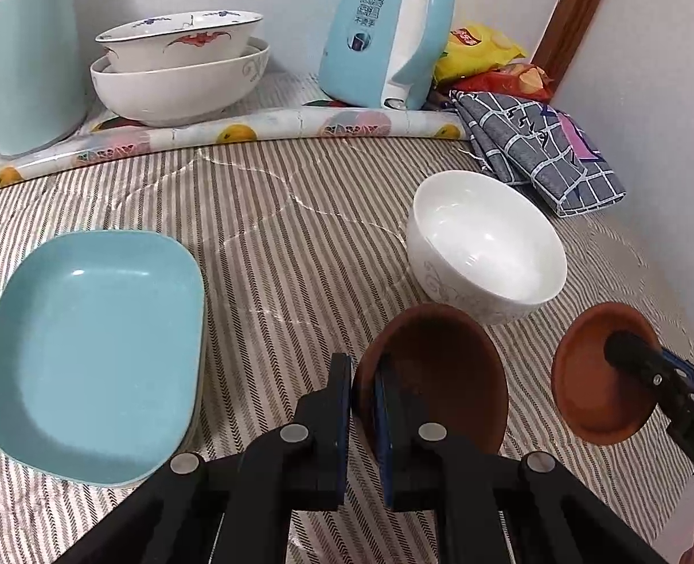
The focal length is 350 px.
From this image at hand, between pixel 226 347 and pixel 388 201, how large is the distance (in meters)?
0.189

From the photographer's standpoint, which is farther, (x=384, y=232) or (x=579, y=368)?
(x=384, y=232)

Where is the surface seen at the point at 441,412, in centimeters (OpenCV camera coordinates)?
(3.9, 5.5, 13.6)

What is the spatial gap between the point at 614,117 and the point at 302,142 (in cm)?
58.8

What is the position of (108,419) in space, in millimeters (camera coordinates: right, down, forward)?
(-129, 74, 148)

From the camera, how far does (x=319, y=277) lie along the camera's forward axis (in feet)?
0.788

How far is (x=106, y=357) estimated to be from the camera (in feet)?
0.545

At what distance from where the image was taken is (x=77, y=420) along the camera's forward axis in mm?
141

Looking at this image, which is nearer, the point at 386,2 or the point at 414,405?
the point at 414,405

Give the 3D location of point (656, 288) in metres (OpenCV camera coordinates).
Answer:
(0.437, 0.013, 0.355)

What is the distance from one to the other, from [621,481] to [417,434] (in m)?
0.265

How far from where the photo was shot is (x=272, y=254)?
0.244 m

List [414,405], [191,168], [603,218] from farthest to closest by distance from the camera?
[603,218], [191,168], [414,405]

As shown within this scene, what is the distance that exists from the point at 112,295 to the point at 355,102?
0.335m

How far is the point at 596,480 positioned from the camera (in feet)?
0.606

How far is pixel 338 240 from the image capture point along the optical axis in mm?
265

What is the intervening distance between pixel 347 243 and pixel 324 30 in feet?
1.176

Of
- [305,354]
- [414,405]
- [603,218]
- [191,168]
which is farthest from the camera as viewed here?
[603,218]

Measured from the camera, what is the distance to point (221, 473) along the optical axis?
0.069m

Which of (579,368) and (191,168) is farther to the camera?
(191,168)

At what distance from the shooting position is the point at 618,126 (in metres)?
0.464

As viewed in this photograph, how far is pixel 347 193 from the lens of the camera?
30.1 centimetres

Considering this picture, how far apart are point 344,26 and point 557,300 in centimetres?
37.3
